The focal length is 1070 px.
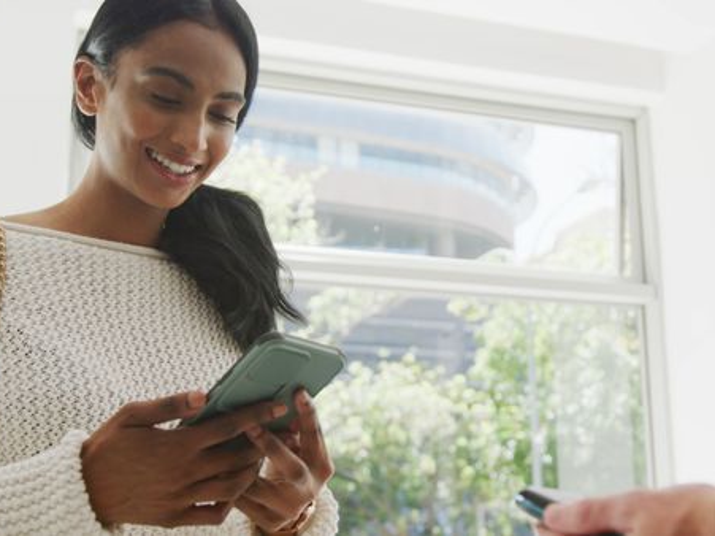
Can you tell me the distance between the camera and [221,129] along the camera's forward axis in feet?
4.65

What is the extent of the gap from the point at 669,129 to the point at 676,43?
0.30 meters

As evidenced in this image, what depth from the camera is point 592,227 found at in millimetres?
3734

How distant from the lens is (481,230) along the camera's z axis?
11.6 feet

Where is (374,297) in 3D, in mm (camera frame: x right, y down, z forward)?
(55, 92, 3349)

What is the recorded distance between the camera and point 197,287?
4.76 feet

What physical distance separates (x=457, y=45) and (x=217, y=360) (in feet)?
7.54

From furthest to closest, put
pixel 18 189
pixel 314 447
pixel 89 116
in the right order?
pixel 18 189
pixel 89 116
pixel 314 447

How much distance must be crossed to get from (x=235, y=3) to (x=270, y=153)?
190 cm

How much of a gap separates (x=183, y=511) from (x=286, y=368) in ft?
0.61

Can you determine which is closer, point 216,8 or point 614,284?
point 216,8

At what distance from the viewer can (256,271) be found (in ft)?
4.85

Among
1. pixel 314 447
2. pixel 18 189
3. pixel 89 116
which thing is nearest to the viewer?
pixel 314 447

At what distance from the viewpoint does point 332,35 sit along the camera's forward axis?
3.31 meters

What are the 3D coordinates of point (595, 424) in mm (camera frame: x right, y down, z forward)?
(801, 526, 3565)

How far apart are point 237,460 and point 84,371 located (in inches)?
9.1

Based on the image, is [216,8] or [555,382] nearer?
[216,8]

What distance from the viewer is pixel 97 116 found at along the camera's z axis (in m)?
1.45

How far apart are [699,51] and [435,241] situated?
3.70 ft

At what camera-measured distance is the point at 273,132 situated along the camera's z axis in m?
3.37

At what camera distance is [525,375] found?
3.48 meters

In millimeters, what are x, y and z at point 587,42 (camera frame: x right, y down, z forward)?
(789, -776, 3636)
